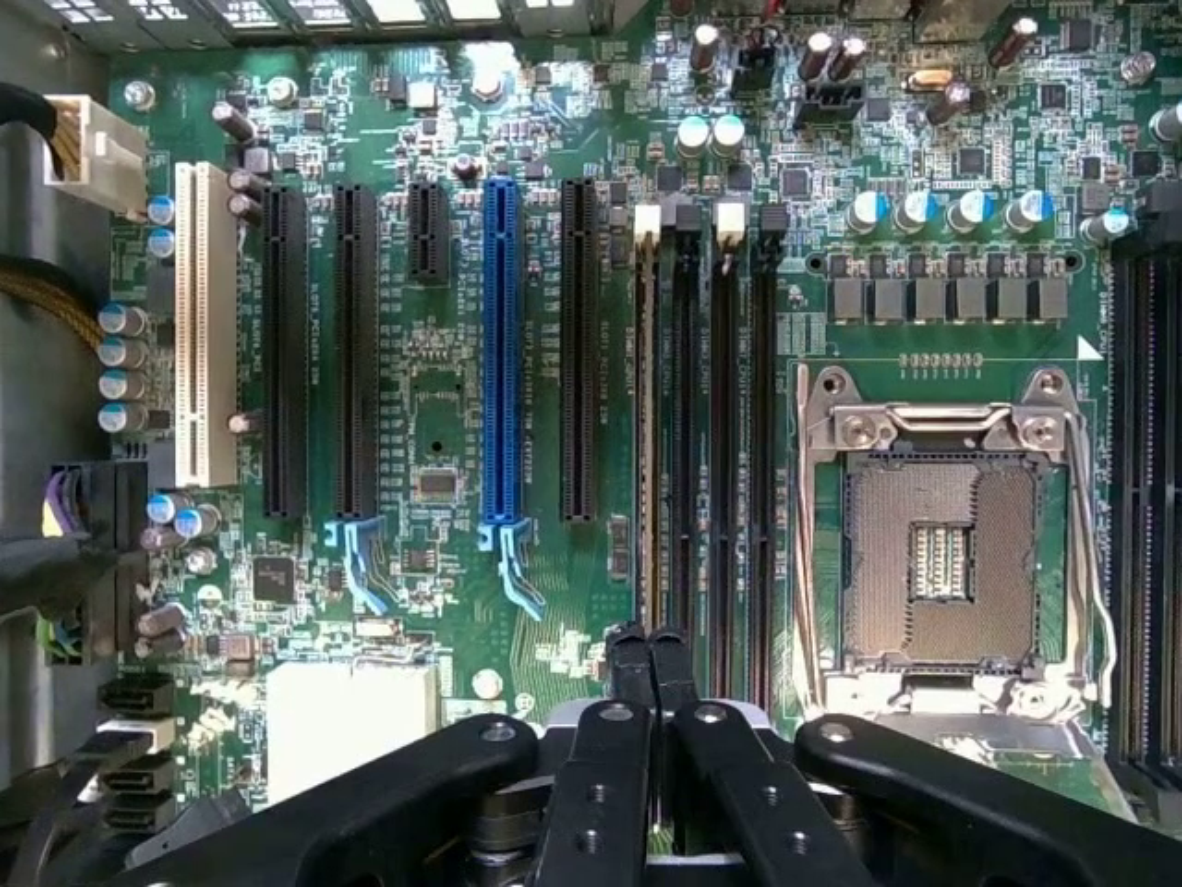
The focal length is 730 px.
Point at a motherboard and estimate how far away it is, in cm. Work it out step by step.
Position in the image: (699, 322)
Endpoints: (113, 401), (1127, 407)
Span in the image = √((1127 − 113)² + (407 − 401)²) = 1014 px
Actual span ≈ 27.3 cm
Depth = focal length × actual span ÷ span in the image = 730 × 27.3 ÷ 1014 = 19.7 cm
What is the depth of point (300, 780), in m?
0.20
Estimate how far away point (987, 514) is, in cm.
19.0
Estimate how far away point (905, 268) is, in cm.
19.2
